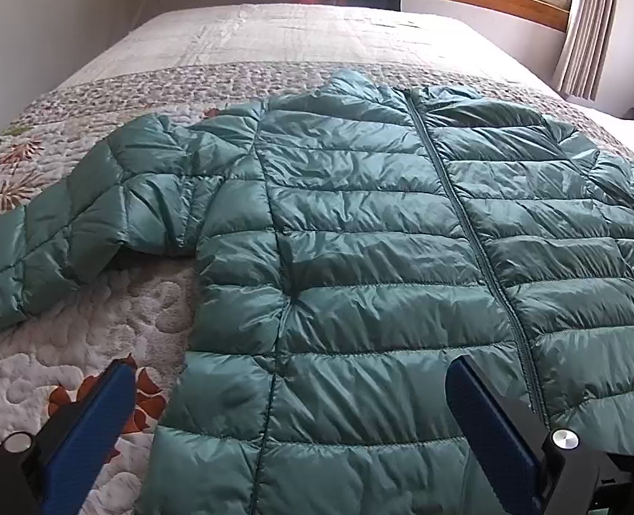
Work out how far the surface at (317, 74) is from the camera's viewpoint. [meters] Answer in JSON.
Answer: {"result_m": 0.523}
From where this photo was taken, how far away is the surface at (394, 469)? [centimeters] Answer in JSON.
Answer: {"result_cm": 15.6}
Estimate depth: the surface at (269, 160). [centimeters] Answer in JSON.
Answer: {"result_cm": 31.4}
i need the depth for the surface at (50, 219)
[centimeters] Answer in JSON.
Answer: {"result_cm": 25.2}
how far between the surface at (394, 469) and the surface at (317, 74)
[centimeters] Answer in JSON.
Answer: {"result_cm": 52.1}
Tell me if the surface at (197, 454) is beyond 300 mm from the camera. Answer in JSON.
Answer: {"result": false}
